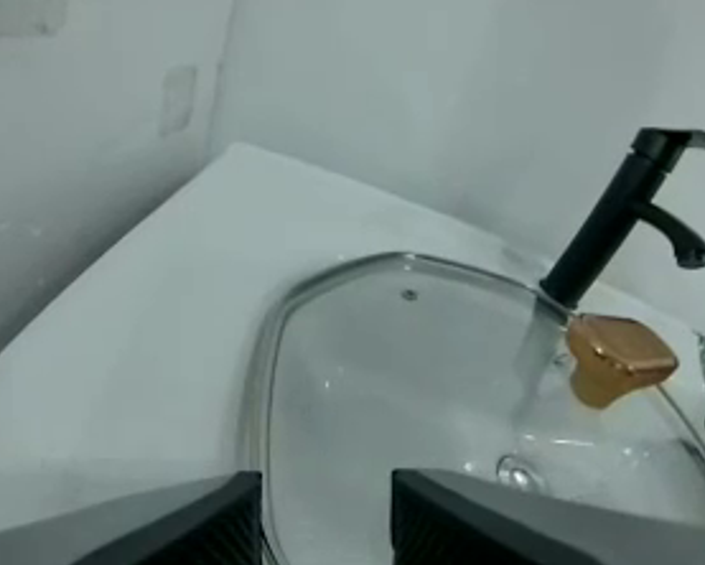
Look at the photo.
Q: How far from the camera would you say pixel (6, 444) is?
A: 9.3 cm
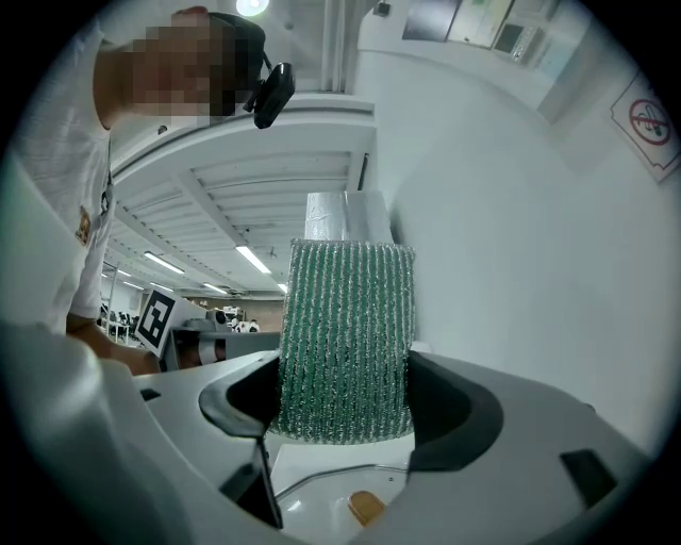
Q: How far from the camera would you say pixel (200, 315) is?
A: 14.4 cm
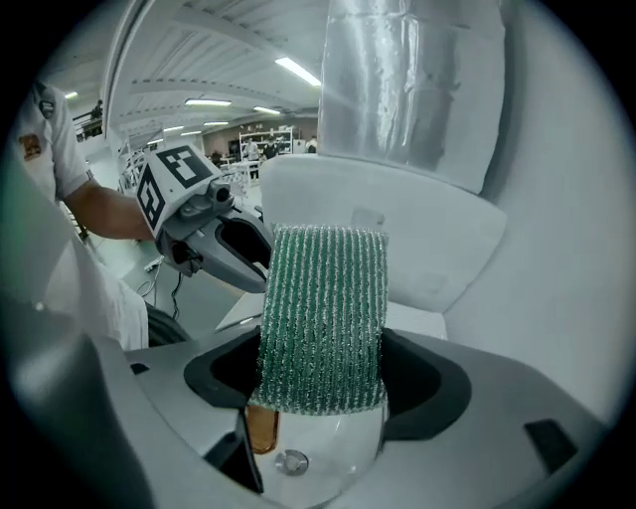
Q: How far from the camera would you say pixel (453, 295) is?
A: 26.4 cm
